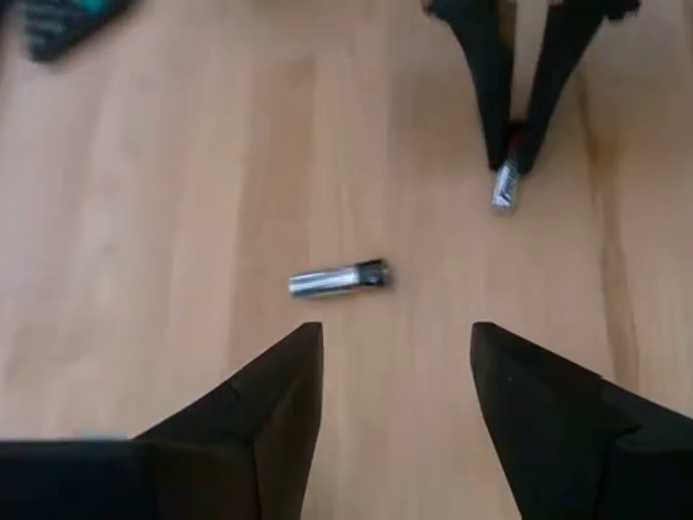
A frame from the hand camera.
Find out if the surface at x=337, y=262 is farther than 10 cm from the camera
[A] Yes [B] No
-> A
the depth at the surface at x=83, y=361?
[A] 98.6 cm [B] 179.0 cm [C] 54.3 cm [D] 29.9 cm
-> D
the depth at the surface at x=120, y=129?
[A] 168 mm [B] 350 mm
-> B
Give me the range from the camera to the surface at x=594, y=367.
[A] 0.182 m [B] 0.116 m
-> A
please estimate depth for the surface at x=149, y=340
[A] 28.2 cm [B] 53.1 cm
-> A
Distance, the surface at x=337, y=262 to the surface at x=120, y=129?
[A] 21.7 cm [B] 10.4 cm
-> A
